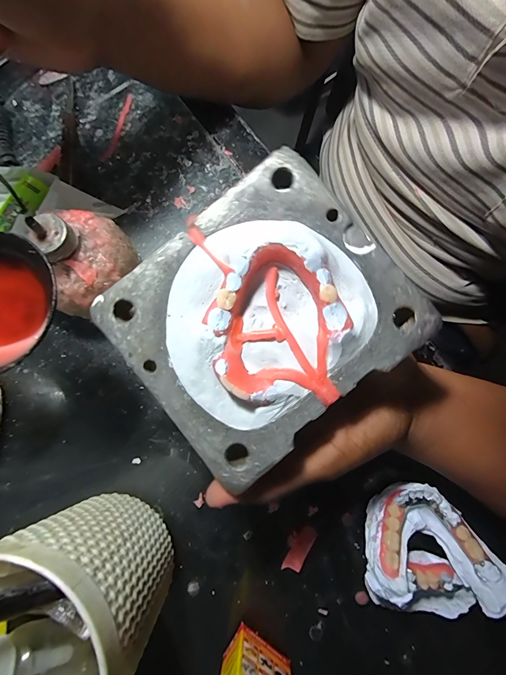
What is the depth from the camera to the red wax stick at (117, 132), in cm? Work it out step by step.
Edge pixels: (132, 94), (105, 162)
Actual span parallel to the image plane ≈ 6.8 cm
Span in the image = √((132 − 105)² + (162 − 94)²) = 73 px
Focal length ≈ 310 px
Depth = focal length × actual span / span in the image = 310 × 6.8 / 73 = 28.9 cm
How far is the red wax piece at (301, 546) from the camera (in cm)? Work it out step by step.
Edge pixels: (308, 524), (286, 569)
Actual span parallel to the image plane ≈ 3.5 cm
Span in the image = √((308 − 286)² + (569 − 524)²) = 50 px
Depth = focal length × actual span / span in the image = 310 × 3.5 / 50 = 21.7 cm
